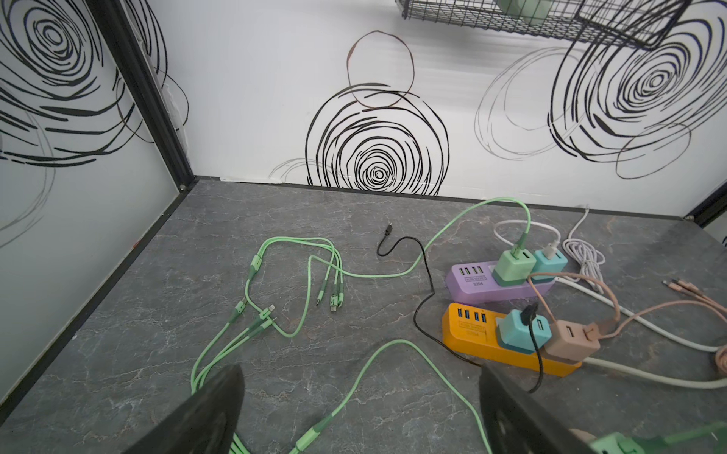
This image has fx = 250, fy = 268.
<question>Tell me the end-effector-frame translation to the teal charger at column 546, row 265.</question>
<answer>Measured from the fingertips in the tool frame, the teal charger at column 546, row 265 lies 263 millimetres to the right, 112 millimetres down and 232 millimetres forward.</answer>
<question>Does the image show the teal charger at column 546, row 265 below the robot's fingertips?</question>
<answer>No.</answer>
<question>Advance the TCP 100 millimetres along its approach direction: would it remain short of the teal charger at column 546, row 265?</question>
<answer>Yes.</answer>
